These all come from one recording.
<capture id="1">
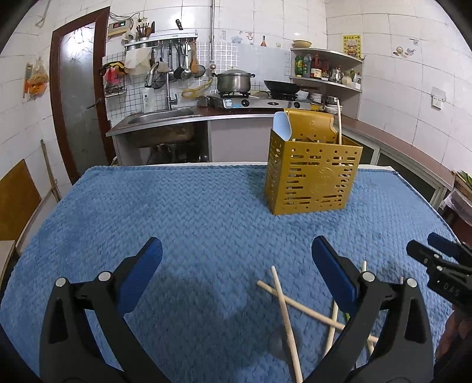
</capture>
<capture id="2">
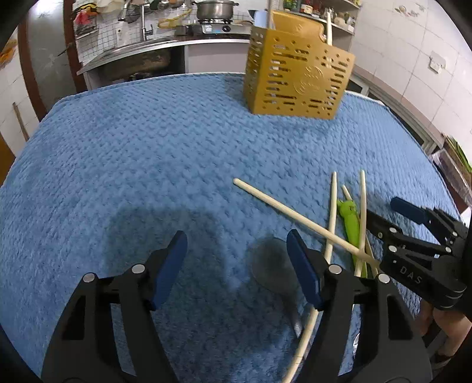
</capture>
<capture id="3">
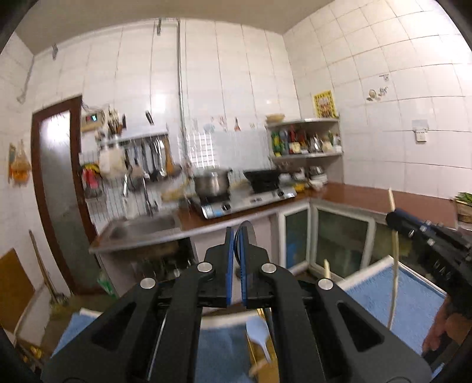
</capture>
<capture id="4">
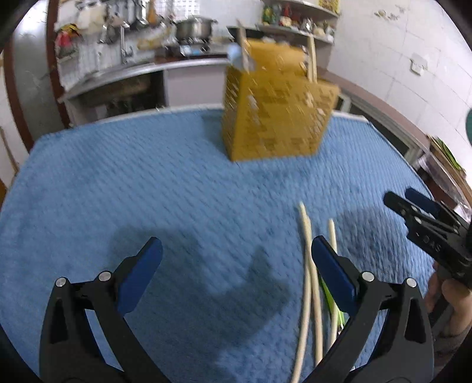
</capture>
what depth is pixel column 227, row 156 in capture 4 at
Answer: The depth is 10.5 in.
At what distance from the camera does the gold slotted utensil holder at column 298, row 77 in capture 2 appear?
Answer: It's roughly 8.1 in from the lens.
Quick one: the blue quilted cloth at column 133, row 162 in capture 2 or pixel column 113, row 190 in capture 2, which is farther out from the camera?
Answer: The more distant is the blue quilted cloth at column 133, row 162 in capture 2.
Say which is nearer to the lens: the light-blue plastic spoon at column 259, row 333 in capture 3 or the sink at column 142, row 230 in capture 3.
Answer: That's the light-blue plastic spoon.
